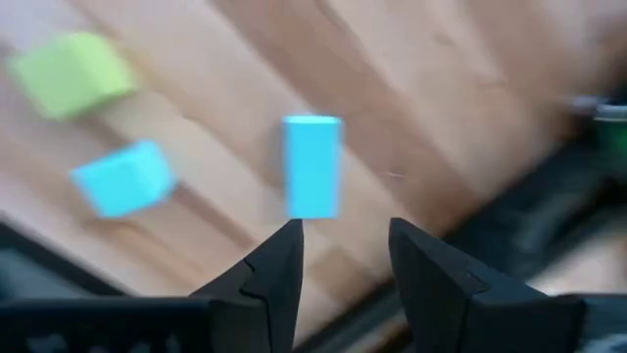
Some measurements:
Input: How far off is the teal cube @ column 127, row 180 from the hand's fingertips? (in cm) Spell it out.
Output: Twelve centimetres.
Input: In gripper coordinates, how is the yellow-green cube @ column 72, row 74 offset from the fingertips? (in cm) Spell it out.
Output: Left: twelve centimetres, up: five centimetres and forward: five centimetres.
